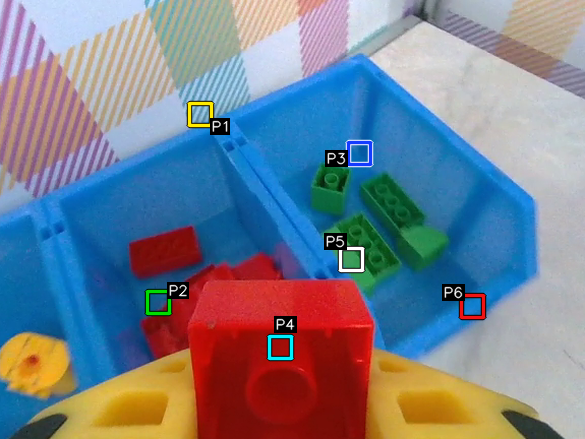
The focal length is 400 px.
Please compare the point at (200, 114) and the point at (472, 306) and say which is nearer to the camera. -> the point at (472, 306)
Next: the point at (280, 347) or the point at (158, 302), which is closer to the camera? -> the point at (280, 347)
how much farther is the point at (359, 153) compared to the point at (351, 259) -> 96 mm
